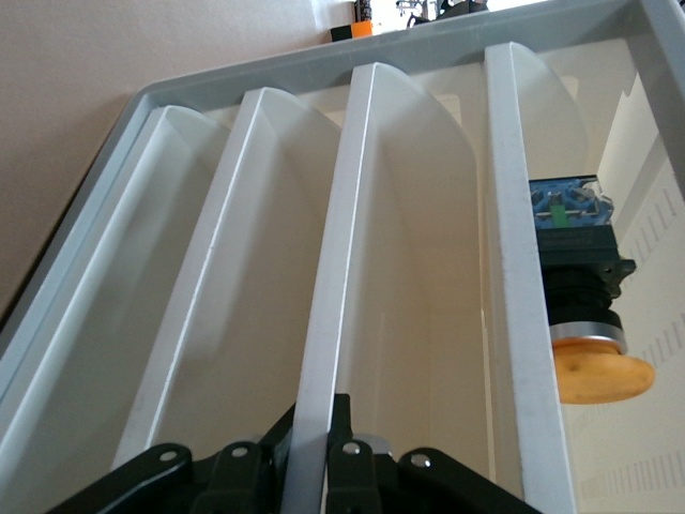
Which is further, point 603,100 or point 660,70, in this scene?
point 603,100

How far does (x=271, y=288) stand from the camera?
0.231 m

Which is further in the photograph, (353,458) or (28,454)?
(28,454)

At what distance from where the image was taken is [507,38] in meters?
0.198

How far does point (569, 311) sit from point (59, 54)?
0.262m

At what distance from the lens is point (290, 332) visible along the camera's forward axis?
248mm

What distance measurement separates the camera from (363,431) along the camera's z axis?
6.91 inches

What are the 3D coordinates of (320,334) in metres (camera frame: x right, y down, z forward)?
(-0.009, 0.025, 0.144)

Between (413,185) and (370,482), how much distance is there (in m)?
0.188

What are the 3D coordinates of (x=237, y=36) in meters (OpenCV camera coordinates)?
(-0.098, -0.202, 0.370)

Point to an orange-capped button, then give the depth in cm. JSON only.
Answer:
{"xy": [584, 322], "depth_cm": 12.9}

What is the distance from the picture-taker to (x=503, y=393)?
125mm

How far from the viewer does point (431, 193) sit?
10.21 inches

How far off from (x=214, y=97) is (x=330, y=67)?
73 mm

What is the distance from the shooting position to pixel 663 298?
0.190 metres

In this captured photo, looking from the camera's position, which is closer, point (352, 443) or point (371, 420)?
point (352, 443)

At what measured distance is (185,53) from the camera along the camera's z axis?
30.4cm

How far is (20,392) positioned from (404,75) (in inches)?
8.84
